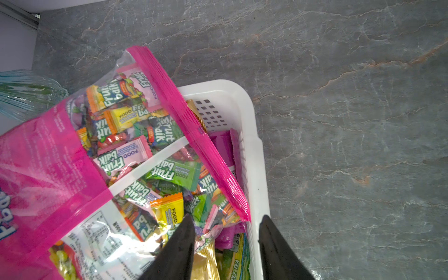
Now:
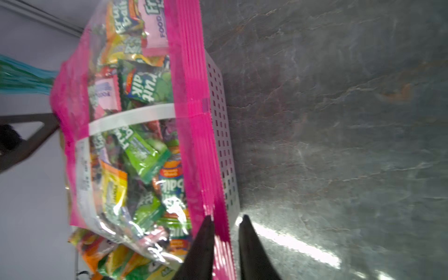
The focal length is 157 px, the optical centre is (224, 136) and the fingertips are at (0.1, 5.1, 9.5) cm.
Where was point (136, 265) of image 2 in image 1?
out of view
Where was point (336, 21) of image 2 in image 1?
[330, 123]
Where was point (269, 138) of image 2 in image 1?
[277, 195]
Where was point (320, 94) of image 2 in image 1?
[317, 169]
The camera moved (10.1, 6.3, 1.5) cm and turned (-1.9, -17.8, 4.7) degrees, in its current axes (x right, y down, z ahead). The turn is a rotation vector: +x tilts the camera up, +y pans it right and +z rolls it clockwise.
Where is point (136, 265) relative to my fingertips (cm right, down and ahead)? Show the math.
Match in image 1: out of view, so can't triangulate
Depth by eye ≈ 16.1 cm
Right of the camera ≈ -9.0 cm
Down from the camera ≈ 12.4 cm
From the fingertips = (right, down, depth) − fingertips = (-9.0, 12.4, 16.1) − (0.1, 5.1, 9.5) = (-9.1, 7.3, 6.6) cm
Between the fingers? no
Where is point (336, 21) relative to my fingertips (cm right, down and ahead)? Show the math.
Match in image 1: (330, 123)
Lens distortion: small
Without the rotation = (330, 123) rotated by (1.9, 17.8, -4.7) degrees = (422, 98)
Parallax in x = 422 − 336 = 86 px
Pixels from centre = 422 − 224 = 198 px
Depth = (focal length × move right − pixels from centre × move ahead) / parallax = (157 × 10.1 − 198 × 1.5) / 86 = (1585.7 − 297) / 86 = 1288.7 / 86 = 15.0 cm
Right of the camera ≈ 10.8 cm
Down from the camera ≈ -10.3 cm
From the fingertips = (right, down, depth) − fingertips = (10.8, -10.3, 15.0) − (0.1, 5.1, 9.5) = (10.7, -15.4, 5.5) cm
Between the fingers? no
